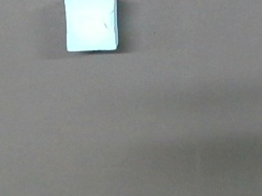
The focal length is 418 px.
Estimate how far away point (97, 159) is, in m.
0.57
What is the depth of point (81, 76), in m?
0.55
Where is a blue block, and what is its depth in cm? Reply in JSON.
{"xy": [91, 23], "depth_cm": 48.2}
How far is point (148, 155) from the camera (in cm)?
56.8
